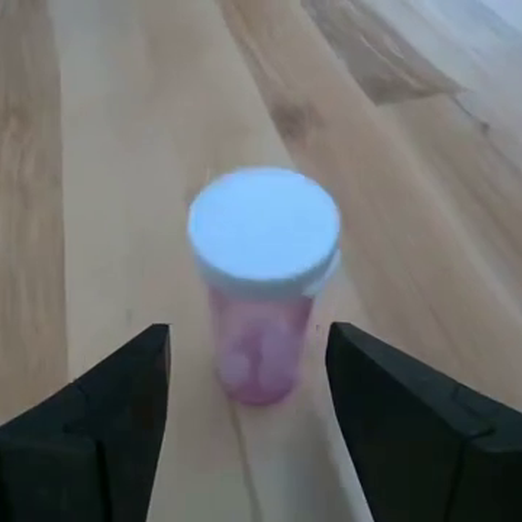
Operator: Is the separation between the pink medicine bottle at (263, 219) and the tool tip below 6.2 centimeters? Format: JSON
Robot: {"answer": true}
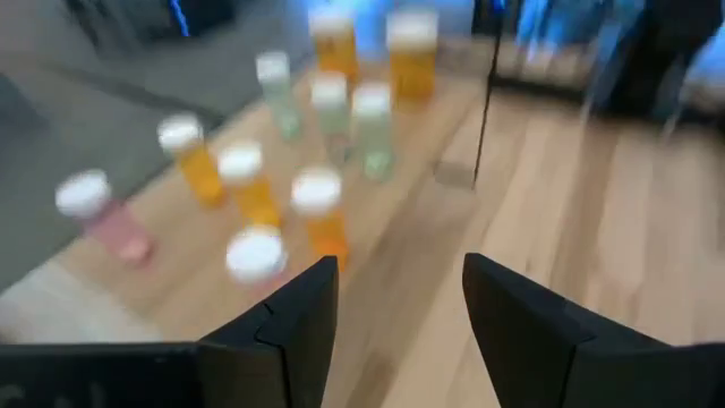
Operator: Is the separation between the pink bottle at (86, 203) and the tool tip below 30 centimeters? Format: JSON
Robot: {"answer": true}
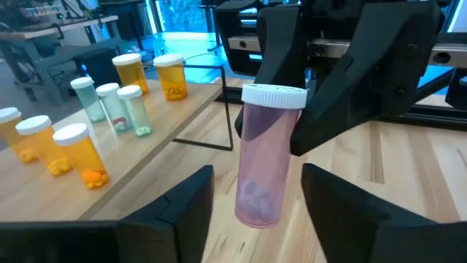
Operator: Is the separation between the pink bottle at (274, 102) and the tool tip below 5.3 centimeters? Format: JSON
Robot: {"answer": true}
